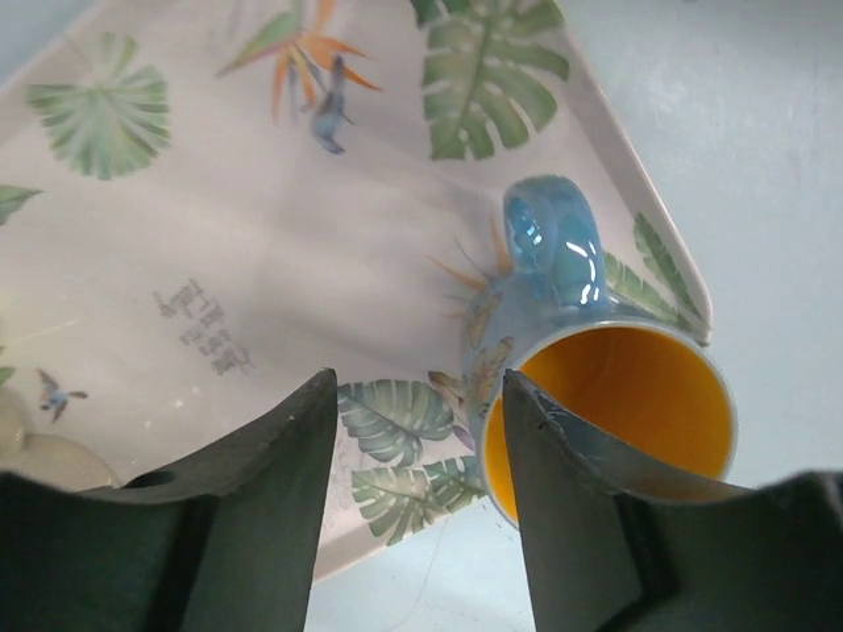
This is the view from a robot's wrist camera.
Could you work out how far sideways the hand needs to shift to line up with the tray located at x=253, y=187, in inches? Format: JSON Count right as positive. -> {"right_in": -3.4}
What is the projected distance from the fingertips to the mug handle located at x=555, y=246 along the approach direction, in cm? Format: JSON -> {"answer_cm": 4.4}
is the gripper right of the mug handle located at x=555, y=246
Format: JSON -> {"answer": false}
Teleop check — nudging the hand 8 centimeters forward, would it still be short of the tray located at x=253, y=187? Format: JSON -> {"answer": true}
